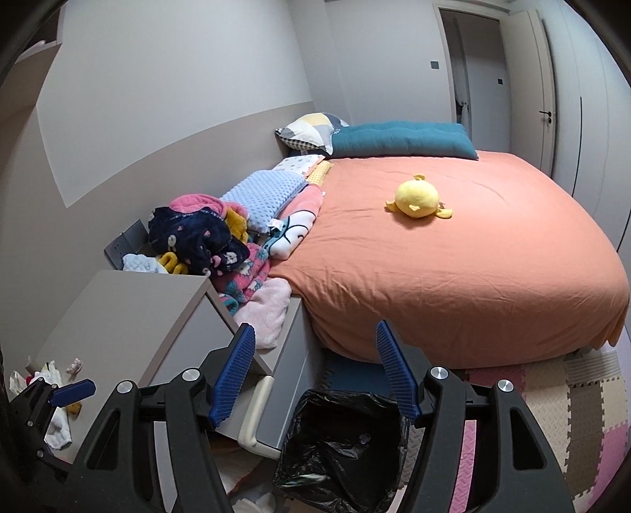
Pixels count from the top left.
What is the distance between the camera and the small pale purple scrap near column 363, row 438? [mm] 680
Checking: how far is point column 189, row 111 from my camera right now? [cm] 79.6
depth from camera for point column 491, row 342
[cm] 64.6
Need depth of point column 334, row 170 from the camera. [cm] 148.0
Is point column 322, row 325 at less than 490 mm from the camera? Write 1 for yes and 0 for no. 0
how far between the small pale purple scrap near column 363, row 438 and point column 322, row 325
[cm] 44.6
